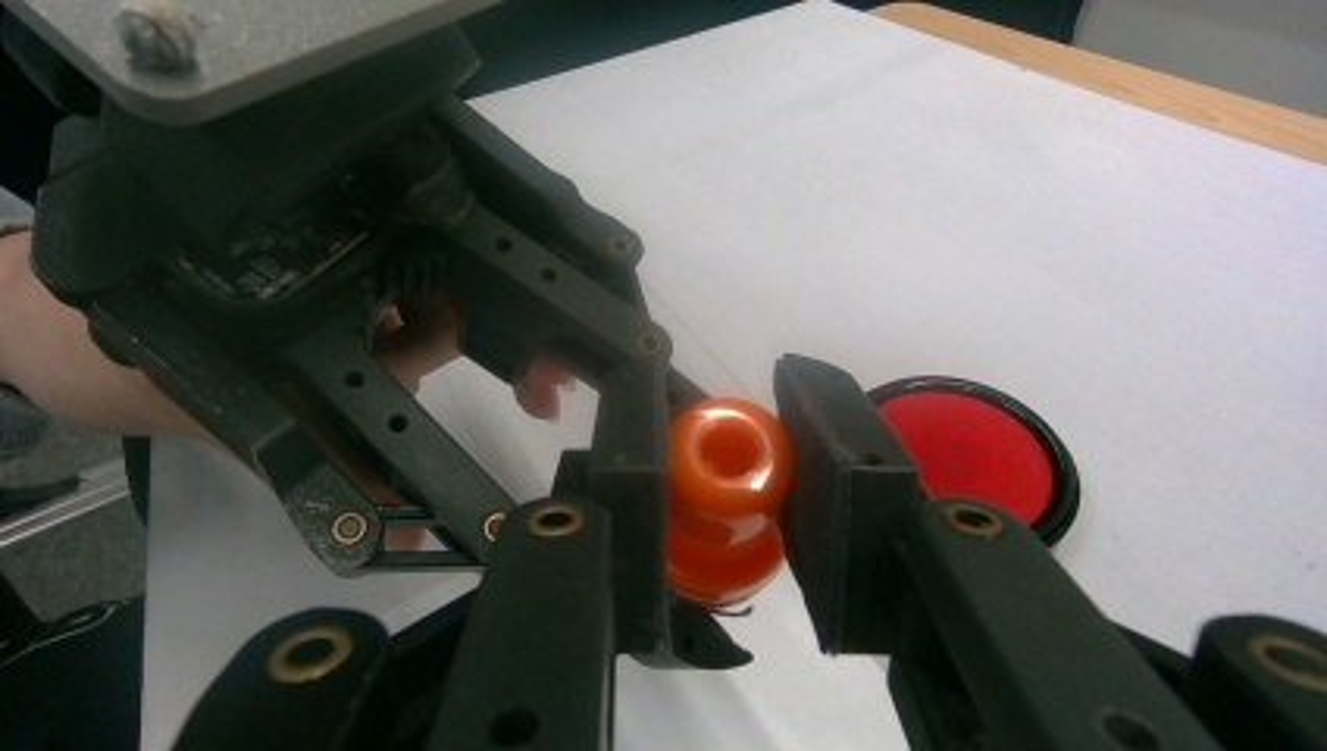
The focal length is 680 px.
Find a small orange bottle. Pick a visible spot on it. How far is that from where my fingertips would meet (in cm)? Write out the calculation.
Where the fingertips would meet: at (716, 414), depth ≈ 11.2 cm
Small orange bottle: at (730, 477), depth ≈ 9.0 cm
Ahead = object depth − fingertip depth = 9.0 − 11.2 = -2.2 cm
Right of the fingertips ≈ 0.0 cm
Down from the fingertips ≈ 0.7 cm
Total distance = √(ahead² + right² + down²) = √((-2.2)² + 0.0² + 0.7²) = 2.3 cm
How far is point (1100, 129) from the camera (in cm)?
35.6
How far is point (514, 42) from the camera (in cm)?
48.9
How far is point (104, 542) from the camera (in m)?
1.092
